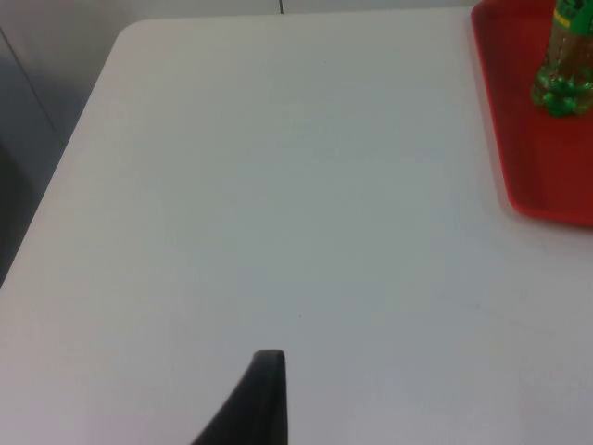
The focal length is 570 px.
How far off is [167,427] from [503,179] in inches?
14.16

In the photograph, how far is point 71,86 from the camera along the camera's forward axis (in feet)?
2.74

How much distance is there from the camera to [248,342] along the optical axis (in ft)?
1.44

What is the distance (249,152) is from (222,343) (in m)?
0.22

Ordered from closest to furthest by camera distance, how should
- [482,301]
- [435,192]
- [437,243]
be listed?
[482,301], [437,243], [435,192]

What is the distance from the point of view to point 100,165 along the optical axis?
58.1 cm

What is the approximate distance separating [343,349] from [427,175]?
0.654 feet

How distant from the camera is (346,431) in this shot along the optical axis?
39.1cm

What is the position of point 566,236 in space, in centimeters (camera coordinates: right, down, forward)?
(22.4, 0.4, 48.2)

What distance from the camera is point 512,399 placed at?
39.7 centimetres

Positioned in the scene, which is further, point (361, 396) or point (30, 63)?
point (30, 63)

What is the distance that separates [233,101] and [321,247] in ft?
0.75

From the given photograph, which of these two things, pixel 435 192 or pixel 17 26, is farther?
pixel 17 26

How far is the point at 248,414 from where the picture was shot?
8.6cm

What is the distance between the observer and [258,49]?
694 millimetres

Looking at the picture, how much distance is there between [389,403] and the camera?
15.79 inches

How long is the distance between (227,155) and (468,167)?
0.777 ft

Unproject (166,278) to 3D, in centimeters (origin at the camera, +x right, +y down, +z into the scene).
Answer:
(-11.4, 3.9, 48.4)

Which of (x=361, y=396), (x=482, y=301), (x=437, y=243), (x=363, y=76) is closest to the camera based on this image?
(x=361, y=396)

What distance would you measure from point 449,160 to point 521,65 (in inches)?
6.93

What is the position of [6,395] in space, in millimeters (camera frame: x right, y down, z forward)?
(-219, 121, 426)

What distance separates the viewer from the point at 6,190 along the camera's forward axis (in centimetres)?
96.8

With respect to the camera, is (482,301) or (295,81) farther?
(295,81)
